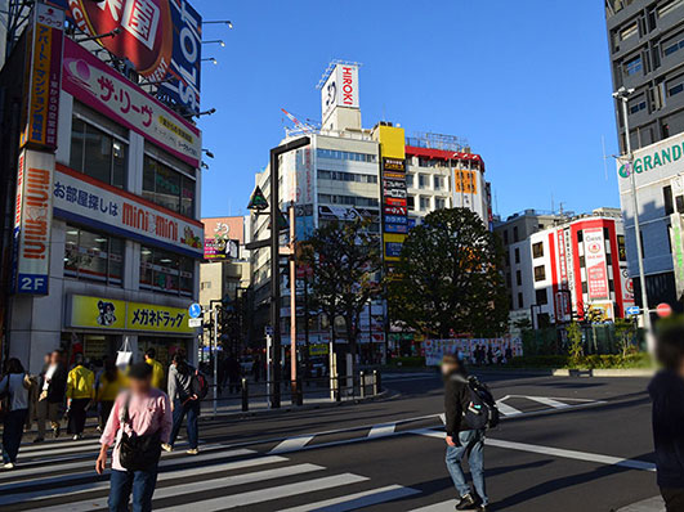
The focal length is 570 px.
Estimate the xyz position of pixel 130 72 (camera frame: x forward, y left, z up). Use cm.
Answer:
(2747, 1001, 870)

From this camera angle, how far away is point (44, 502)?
7.14m

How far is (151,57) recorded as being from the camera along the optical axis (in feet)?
89.2

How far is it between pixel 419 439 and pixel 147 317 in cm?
1557

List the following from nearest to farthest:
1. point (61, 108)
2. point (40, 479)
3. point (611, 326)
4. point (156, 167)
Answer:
point (40, 479) → point (61, 108) → point (156, 167) → point (611, 326)

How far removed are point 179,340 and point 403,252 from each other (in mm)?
25641

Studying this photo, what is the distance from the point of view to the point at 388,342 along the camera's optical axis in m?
73.3

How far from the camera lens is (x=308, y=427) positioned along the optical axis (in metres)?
14.0

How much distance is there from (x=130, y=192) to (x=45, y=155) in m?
5.08

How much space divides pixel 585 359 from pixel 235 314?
157ft

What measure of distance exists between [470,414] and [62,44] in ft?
62.5

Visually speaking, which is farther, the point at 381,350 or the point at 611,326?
the point at 381,350

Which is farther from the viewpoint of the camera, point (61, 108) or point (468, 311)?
point (468, 311)

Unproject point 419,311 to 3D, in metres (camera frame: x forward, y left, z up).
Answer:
(46.52, -6.29, -4.56)

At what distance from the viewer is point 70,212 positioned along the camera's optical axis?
19.8 m

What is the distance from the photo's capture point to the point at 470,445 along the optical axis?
20.2ft

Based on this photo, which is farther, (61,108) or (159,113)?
(159,113)

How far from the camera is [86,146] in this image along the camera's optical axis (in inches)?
854

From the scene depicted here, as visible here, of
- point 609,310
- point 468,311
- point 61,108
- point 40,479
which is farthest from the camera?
point 609,310

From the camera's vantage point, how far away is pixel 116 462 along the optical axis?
4.93m

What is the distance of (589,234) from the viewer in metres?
69.9

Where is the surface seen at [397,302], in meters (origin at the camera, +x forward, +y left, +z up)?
(47.62, -4.62, -3.91)

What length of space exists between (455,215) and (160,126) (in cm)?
2824
